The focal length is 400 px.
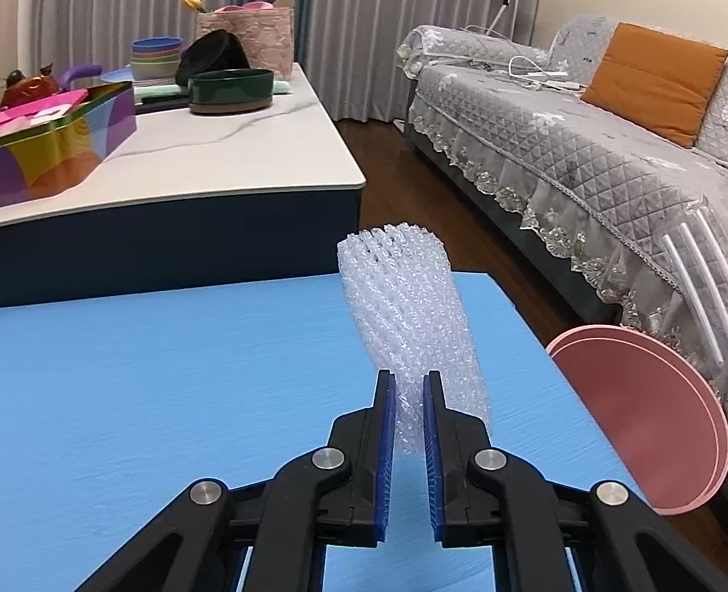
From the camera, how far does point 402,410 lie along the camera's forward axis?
130 mm

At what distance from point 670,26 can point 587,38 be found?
1.359 feet

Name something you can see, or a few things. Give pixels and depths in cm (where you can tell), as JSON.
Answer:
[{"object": "white foam net sleeve", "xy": [411, 327]}, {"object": "blue table cover", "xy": [121, 379], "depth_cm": 26.7}]

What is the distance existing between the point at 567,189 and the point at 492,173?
31.1cm

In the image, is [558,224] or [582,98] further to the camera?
[582,98]

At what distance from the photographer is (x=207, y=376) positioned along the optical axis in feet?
0.923

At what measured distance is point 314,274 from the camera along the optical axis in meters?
0.381

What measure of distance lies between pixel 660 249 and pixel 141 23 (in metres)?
2.283

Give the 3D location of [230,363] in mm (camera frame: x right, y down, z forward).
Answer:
(-104, 53, 293)

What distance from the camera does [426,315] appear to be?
0.144m

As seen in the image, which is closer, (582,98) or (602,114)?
(602,114)

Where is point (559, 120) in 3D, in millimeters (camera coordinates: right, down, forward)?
(436, -402, 760)

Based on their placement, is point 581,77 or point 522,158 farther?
point 581,77

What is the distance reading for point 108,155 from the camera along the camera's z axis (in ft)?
1.253

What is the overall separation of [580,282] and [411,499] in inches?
27.07

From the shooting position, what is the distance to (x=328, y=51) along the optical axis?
179.1cm

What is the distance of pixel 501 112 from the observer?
0.935m

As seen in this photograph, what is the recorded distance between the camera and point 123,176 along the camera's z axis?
33.2 centimetres
